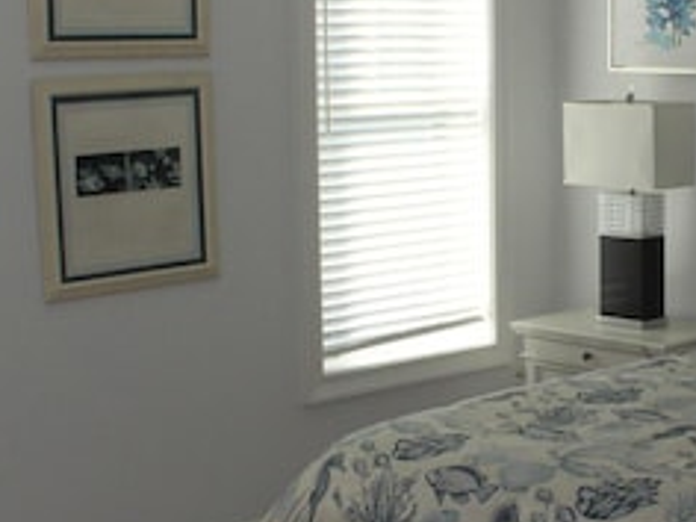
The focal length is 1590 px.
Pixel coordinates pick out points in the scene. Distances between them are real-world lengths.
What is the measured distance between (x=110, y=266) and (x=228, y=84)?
0.67m

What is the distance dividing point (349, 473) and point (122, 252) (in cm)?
127

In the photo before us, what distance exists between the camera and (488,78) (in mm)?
5562

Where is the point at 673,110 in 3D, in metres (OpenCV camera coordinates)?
(1.06, -0.49, 5.07)

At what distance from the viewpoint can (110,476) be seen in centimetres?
468

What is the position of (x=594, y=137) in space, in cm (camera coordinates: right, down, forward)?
(81, -41, 519)

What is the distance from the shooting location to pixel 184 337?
15.7 ft

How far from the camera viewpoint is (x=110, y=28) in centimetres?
451

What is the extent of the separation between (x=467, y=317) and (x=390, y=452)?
2.08 metres

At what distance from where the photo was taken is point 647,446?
11.3 feet

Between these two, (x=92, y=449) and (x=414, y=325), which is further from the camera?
(x=414, y=325)

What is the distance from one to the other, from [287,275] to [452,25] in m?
1.11

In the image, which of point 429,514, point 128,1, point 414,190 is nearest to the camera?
point 429,514

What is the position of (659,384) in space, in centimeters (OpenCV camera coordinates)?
(81, 32, 407)

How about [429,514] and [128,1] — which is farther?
[128,1]

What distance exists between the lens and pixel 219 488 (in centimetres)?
494

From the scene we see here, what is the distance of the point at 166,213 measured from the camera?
469 cm

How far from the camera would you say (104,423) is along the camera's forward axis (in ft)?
15.3

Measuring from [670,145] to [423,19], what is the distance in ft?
3.13

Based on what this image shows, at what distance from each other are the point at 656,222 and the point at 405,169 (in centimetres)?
87

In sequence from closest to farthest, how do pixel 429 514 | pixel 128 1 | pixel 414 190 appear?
pixel 429 514
pixel 128 1
pixel 414 190

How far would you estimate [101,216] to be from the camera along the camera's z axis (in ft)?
14.9

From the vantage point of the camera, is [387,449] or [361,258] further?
[361,258]
